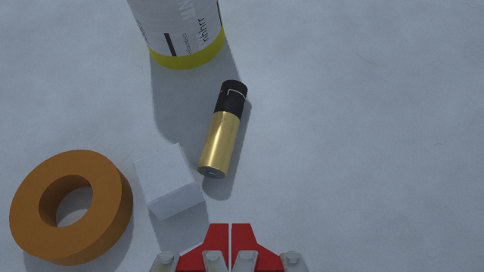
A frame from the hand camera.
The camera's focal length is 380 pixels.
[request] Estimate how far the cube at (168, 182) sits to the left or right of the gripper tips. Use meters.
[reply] Left: 0.034 m
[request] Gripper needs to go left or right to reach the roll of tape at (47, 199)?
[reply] Left
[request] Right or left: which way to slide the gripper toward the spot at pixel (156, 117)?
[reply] Left
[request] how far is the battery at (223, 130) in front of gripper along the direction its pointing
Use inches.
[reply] 3.7 in
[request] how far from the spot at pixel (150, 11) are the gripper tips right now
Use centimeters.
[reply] 15.9 cm
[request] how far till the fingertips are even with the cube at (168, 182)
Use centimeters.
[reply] 6.0 cm
